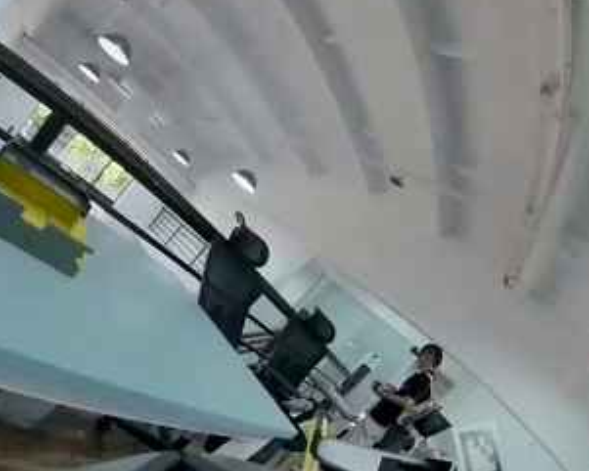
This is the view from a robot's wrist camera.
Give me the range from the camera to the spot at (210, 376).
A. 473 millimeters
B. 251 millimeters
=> A.
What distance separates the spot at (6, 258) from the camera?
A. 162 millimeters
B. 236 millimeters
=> B.
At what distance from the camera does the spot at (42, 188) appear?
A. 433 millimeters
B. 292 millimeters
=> A.
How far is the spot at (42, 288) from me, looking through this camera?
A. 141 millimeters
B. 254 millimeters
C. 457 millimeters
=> B.
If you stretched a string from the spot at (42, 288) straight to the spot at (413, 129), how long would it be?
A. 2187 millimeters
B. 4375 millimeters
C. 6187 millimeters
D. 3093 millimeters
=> B.
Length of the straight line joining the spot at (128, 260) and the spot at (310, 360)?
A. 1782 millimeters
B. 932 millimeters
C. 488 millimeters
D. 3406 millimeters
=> A.
